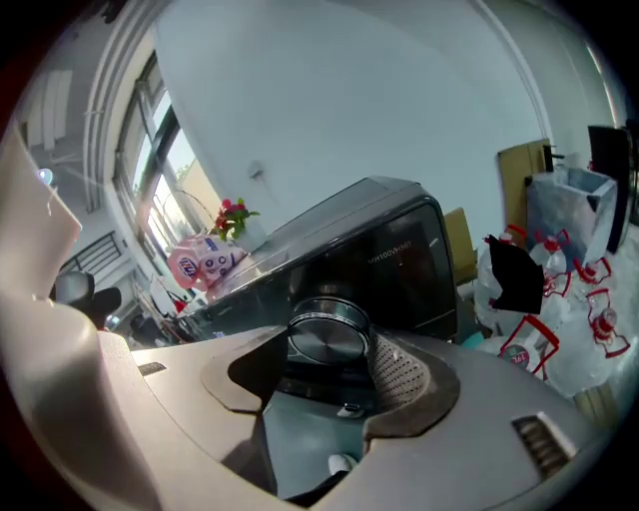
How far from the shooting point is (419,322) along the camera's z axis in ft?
0.336

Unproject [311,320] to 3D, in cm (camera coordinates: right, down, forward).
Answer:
(-1.0, 4.4, 9.4)

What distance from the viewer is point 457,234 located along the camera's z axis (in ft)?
2.355

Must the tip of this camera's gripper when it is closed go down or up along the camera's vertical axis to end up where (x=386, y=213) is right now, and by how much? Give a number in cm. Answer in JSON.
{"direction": "up", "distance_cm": 7.6}

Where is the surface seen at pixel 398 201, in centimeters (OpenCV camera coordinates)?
(4.5, -3.2, 8.4)

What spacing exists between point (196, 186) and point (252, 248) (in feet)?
5.583

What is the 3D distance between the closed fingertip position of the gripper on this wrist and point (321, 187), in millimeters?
820

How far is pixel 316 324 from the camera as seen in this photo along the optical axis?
94 mm

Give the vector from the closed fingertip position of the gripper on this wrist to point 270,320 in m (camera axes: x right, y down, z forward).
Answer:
(-0.044, 0.009, 0.021)

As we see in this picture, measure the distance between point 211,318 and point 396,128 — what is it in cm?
97.2

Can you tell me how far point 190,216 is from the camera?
148.0 centimetres

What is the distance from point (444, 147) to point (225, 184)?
136.3 centimetres

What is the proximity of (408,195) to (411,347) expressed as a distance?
0.282 feet

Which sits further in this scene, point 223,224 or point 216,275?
point 216,275

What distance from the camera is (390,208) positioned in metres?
0.081

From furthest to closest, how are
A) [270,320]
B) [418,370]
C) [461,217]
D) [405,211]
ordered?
1. [461,217]
2. [270,320]
3. [405,211]
4. [418,370]

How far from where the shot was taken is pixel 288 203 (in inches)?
34.88

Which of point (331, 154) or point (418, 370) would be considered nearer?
point (418, 370)

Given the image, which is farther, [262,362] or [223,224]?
[223,224]

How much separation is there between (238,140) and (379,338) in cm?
115.3

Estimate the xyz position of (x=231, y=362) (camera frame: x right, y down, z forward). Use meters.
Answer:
(-0.038, 0.044, 0.047)

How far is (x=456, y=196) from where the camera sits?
0.669m

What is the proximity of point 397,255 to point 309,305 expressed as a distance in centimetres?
6.8

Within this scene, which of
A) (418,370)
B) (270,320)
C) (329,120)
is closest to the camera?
(418,370)

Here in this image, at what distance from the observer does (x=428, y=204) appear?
0.073 meters

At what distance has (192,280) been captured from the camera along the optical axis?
311mm

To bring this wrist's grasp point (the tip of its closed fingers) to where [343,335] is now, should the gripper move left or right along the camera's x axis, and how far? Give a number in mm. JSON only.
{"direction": "right", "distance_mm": 20}
